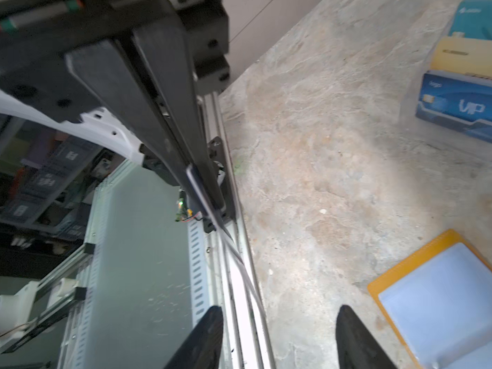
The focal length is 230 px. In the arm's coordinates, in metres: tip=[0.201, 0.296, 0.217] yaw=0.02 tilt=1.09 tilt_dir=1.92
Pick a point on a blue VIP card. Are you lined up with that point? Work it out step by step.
Blue VIP card: pixel (473, 106)
Going straight down, the gripper lands at: (374, 326)
Offset right in the image ≈ 0.144 m
Offset up in the image ≈ 0.178 m
Image right, in the arm's axes = (cos(yaw), sin(yaw)) = (cos(0.02), sin(0.02)) = (1.000, 0.020)
Image up, in the arm's axes = (-sin(yaw), cos(yaw)) = (-0.020, 1.000)
Move = offset right * image right + offset up * image up = 0.144 * (1.000, 0.020) + 0.178 * (-0.020, 1.000) = (0.140, 0.181) m
Goal = tip + move = (0.201, 0.296) + (0.140, 0.181) = (0.341, 0.477) m
Distance to move = sqrt(0.140^2 + 0.181^2) = 0.229 m
Lined up (within 0.02 m)? 0.229 >= 0.02, so no
